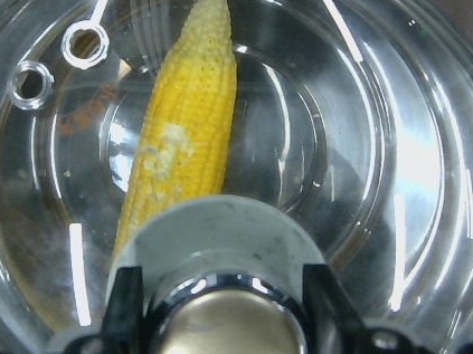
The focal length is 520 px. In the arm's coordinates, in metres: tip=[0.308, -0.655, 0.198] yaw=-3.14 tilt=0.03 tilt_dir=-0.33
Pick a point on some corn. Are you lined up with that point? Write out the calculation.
Corn: pixel (182, 150)
Where the gripper would land: (221, 293)
Error right in the image ≈ -0.015 m
Error up in the image ≈ 0.026 m
Image right, in the arm's axes = (cos(yaw), sin(yaw)) = (cos(-3.14), sin(-3.14)) = (-1.000, -0.002)
Image up, in the arm's axes = (-sin(yaw), cos(yaw)) = (0.002, -1.000)
Move = error right × image right + error up × image up = -0.015 × (-1.000, -0.002) + 0.026 × (0.002, -1.000) = (0.015, -0.026) m
Target = tip + move = (0.308, -0.655) + (0.015, -0.026) = (0.323, -0.681) m
Distance to move = √(0.015² + (-0.026)²) = 0.030 m
Lined up (within 0.02 m)? 0.030 ≥ 0.02, so no
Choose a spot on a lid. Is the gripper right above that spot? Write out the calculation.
Lid: pixel (376, 128)
Where the gripper would land: (221, 293)
Error right in the image ≈ 0.083 m
Error up in the image ≈ 0.033 m
Image right, in the arm's axes = (cos(yaw), sin(yaw)) = (cos(-3.14), sin(-3.14)) = (-1.000, -0.002)
Image up, in the arm's axes = (-sin(yaw), cos(yaw)) = (0.002, -1.000)
Move = error right × image right + error up × image up = 0.083 × (-1.000, -0.002) + 0.033 × (0.002, -1.000) = (-0.083, -0.033) m
Target = tip + move = (0.308, -0.655) + (-0.083, -0.033) = (0.225, -0.688) m
Distance to move = √((-0.083)² + (-0.033)²) = 0.089 m
Lined up (within 0.02 m)? 0.089 ≥ 0.02, so no
